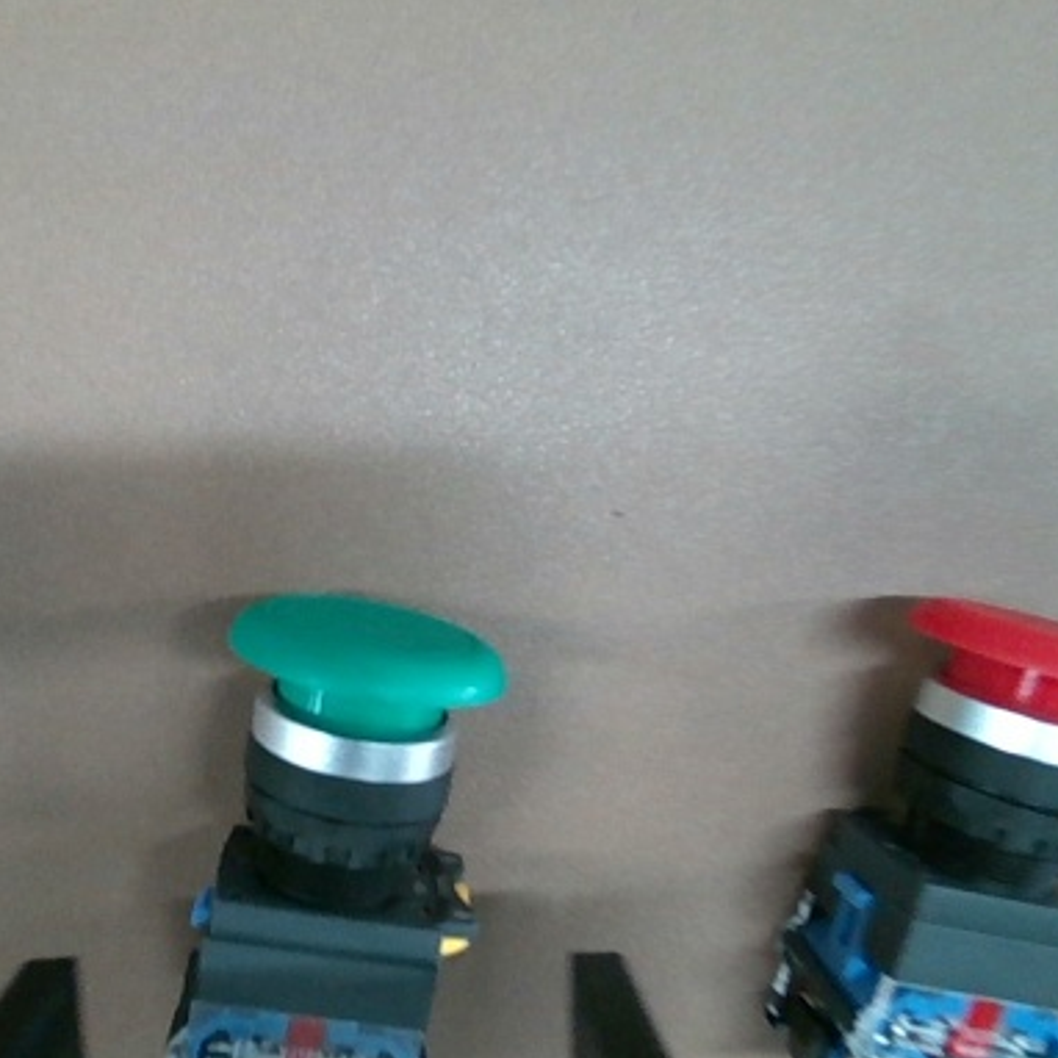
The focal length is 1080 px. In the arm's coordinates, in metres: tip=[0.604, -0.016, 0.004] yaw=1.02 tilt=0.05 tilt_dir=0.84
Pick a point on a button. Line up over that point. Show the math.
Button: pixel (347, 851)
Where the gripper would land: (323, 992)
Error right in the image ≈ 0.004 m
Error up in the image ≈ 0.028 m
Image right, in the arm's axes = (cos(yaw), sin(yaw)) = (cos(1.02), sin(1.02)) = (0.523, 0.852)
Image up, in the arm's axes = (-sin(yaw), cos(yaw)) = (-0.852, 0.523)
Move = error right * image right + error up * image up = 0.004 * (0.523, 0.852) + 0.028 * (-0.852, 0.523) = (-0.022, 0.018) m
New position = tip + move = (0.604, -0.016) + (-0.022, 0.018) = (0.582, 0.002) m
Distance to move = sqrt((-0.022)^2 + 0.018^2) = 0.028 m
Already lined up (within 0.02 m)? 0.028 >= 0.02, so no
